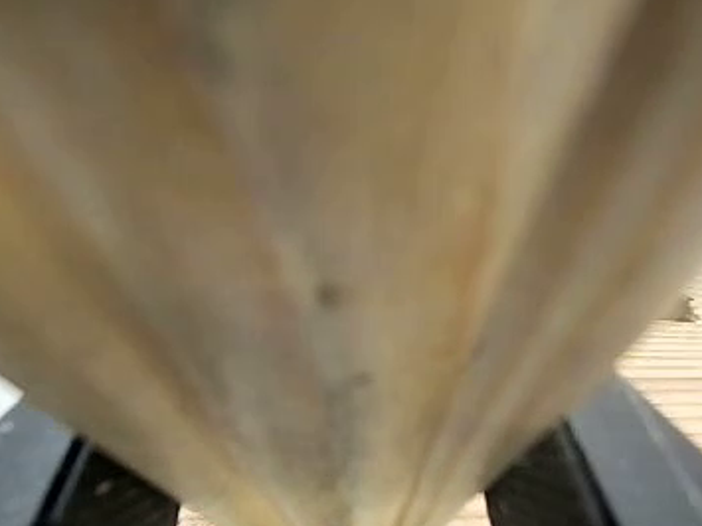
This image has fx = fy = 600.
<question>How far from the camera would you say the surface at x=428, y=147 is?</question>
<answer>About 3.9 cm.</answer>
<question>please estimate depth for the surface at x=683, y=169</question>
<answer>Somewhere near 4.3 cm.</answer>
<question>Please tell me the depth of the surface at x=631, y=107 as seen from the camera.</question>
<answer>Its depth is about 3.9 cm.</answer>
<question>Along the viewing direction, how far away is the surface at x=519, y=210?</question>
<answer>Roughly 4.3 cm.</answer>
<question>At what distance from the camera does the surface at x=147, y=256 appear?</question>
<answer>Depth: 4.4 cm.</answer>
<question>distance from the surface at x=519, y=210 to the surface at x=147, y=256?</question>
<answer>2.7 cm</answer>
<question>At what distance from the camera does the surface at x=606, y=277 appear?</question>
<answer>Around 5.0 cm.</answer>
<question>How far does the surface at x=80, y=204 lie from the point of view of this shot?</question>
<answer>Maybe 4.1 cm.</answer>
